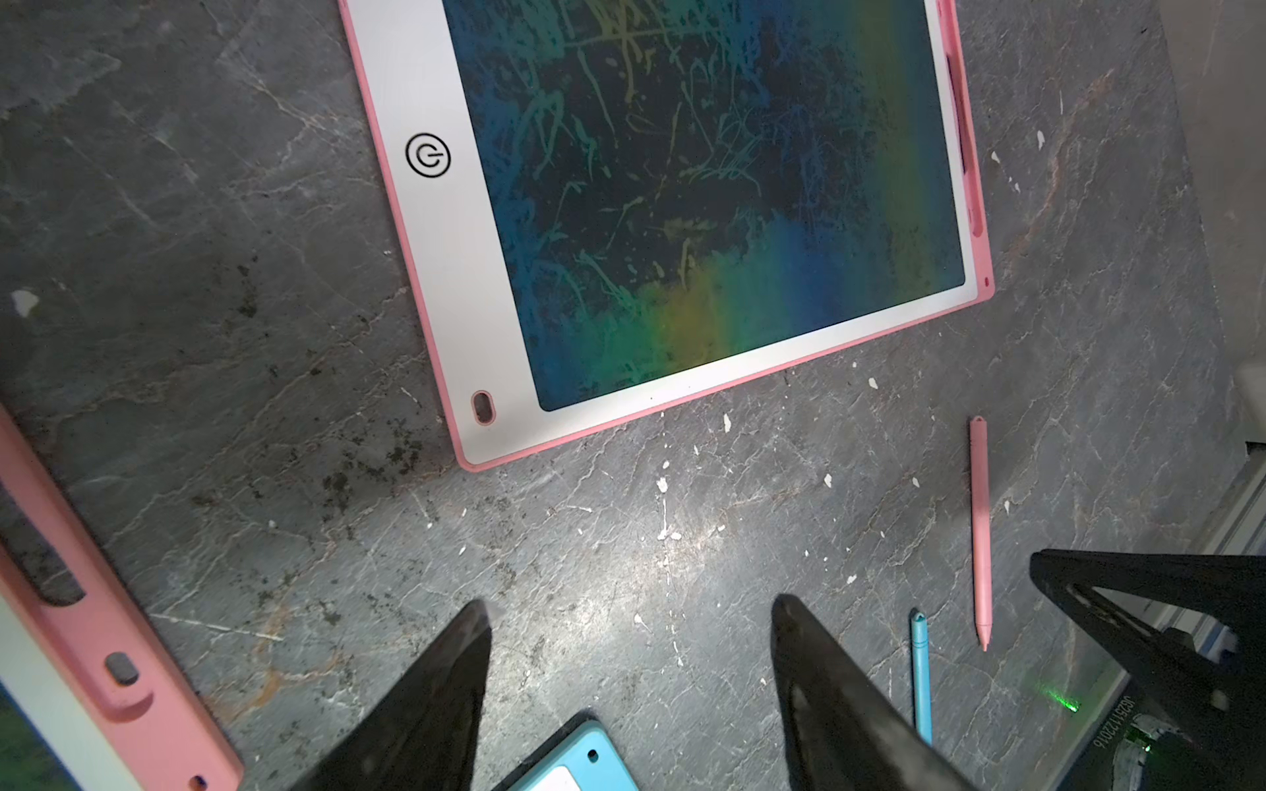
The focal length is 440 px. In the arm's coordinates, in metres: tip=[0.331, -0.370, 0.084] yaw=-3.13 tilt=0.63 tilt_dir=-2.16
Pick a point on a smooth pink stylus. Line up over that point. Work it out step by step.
Smooth pink stylus: pixel (982, 567)
Going straight down, the gripper lands at: (560, 543)
Offset right in the image: about 0.232 m
Offset up in the image: about -0.039 m
Image right, in the arm's axes = (cos(yaw), sin(yaw)) = (cos(-3.13), sin(-3.13)) = (-1.000, -0.012)
Image up, in the arm's axes = (-sin(yaw), cos(yaw)) = (0.012, -1.000)
Move = offset right * image right + offset up * image up = 0.232 * (-1.000, -0.012) + (-0.039) * (0.012, -1.000) = (-0.232, 0.036) m
Target = tip + move = (0.331, -0.370) + (-0.232, 0.036) = (0.099, -0.334) m
Distance to move = sqrt((-0.232)^2 + 0.036^2) = 0.235 m
Lined up before moving (within 0.02 m)? 0.235 >= 0.02, so no
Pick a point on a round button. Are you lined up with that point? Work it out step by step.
Round button: pixel (428, 155)
Going straight down, the gripper lands at: (560, 543)
Offset right in the image: about -0.044 m
Offset up in the image: about 0.119 m
Image right, in the arm's axes = (cos(yaw), sin(yaw)) = (cos(-3.13), sin(-3.13)) = (-1.000, -0.012)
Image up, in the arm's axes = (-sin(yaw), cos(yaw)) = (0.012, -1.000)
Move = offset right * image right + offset up * image up = -0.044 * (-1.000, -0.012) + 0.119 * (0.012, -1.000) = (0.045, -0.118) m
Target = tip + move = (0.331, -0.370) + (0.045, -0.118) = (0.376, -0.488) m
Distance to move = sqrt(0.045^2 + (-0.118)^2) = 0.126 m
Lined up (within 0.02 m)? 0.126 >= 0.02, so no
